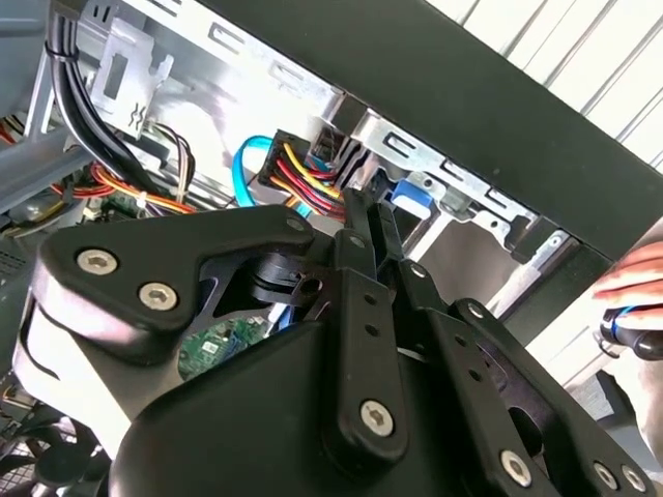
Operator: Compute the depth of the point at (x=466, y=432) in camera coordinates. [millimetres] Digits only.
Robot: 71
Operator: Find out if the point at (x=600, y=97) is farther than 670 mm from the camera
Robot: No.
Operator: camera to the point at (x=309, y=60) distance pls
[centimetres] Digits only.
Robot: 13.2
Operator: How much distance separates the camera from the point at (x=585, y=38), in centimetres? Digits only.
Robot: 28.7
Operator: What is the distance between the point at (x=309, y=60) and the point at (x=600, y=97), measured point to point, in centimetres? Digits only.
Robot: 27.8
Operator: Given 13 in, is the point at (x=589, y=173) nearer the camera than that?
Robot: Yes.
